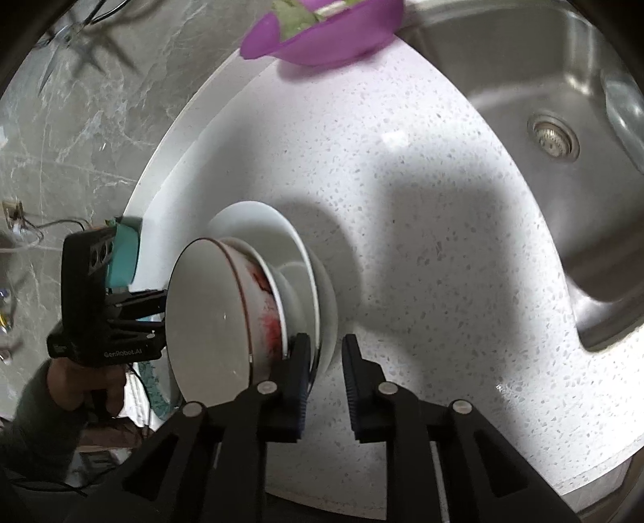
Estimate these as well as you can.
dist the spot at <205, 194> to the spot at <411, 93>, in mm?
275 millimeters

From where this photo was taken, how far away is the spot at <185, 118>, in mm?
313 millimeters

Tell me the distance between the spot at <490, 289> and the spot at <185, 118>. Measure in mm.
479 millimeters

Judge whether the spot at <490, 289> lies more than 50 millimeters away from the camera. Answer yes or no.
Yes

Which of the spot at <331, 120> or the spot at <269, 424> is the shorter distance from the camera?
The spot at <269, 424>

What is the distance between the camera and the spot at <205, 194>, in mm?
296 millimeters

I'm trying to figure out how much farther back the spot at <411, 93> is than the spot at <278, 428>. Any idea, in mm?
82 millimeters

